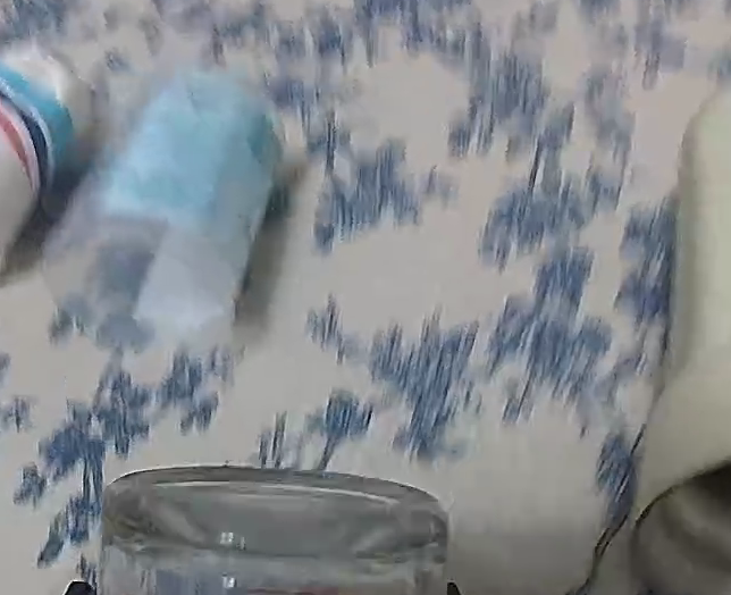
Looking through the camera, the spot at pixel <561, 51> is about 0.291 meters away.
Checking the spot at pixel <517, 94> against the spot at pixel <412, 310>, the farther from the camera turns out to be the spot at pixel <517, 94>.
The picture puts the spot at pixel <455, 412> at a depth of 0.193 meters.
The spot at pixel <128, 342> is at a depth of 0.220 meters.
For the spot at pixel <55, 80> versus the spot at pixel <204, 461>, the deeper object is the spot at pixel <55, 80>.
